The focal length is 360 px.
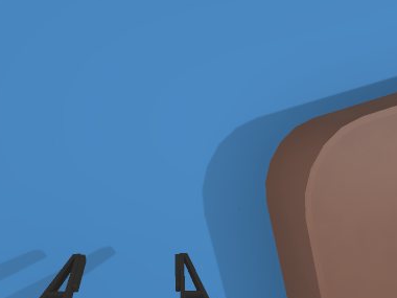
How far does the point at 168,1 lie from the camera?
0.562 ft

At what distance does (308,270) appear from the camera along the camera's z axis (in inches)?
6.72

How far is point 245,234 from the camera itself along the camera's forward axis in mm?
192

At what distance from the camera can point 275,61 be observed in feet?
0.625

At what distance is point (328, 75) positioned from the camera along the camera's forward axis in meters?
0.201

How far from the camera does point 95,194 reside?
6.52 inches

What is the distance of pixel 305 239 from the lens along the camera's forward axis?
0.166 metres
